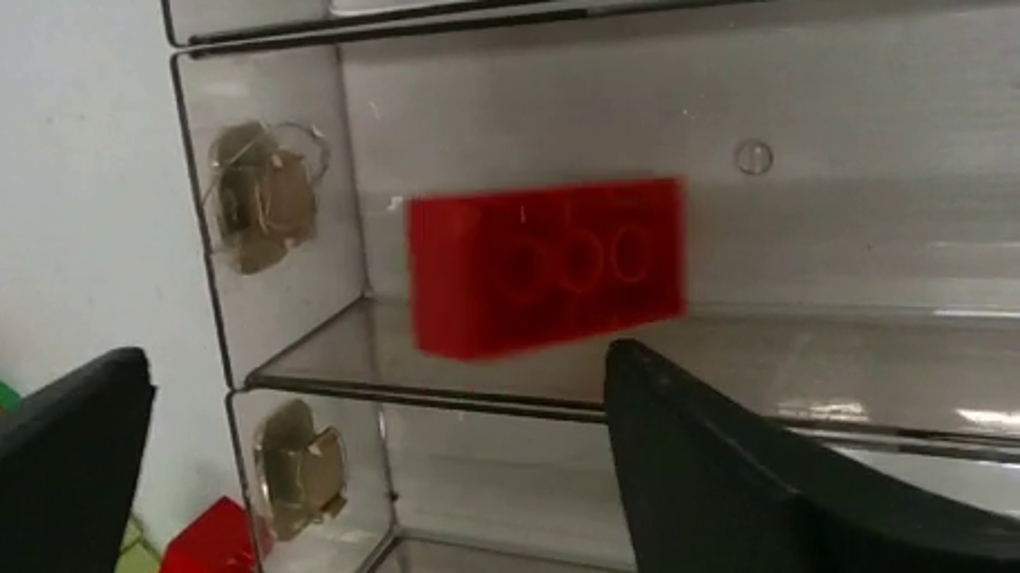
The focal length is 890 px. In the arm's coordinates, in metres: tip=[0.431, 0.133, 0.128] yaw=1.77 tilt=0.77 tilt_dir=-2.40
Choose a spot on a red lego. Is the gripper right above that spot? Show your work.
Red lego: pixel (520, 269)
Spot straight below the gripper: (436, 320)
Gap right in the picture ≈ 0.013 m
Gap up in the picture ≈ 0.009 m
Picture right, in the arm's axes = (cos(yaw), sin(yaw)) = (cos(1.77), sin(1.77)) = (-0.198, 0.980)
Picture up, in the arm's axes = (-sin(yaw), cos(yaw)) = (-0.980, -0.198)
Move = gap right * picture right + gap up * picture up = 0.013 * (-0.198, 0.980) + 0.009 * (-0.980, -0.198) = (-0.011, 0.011) m
New position = tip + move = (0.431, 0.133) + (-0.011, 0.011) = (0.420, 0.144) m
Distance to move = sqrt((-0.011)^2 + 0.011^2) = 0.016 m
Lined up (within 0.02 m)? 0.016 < 0.02, so yes
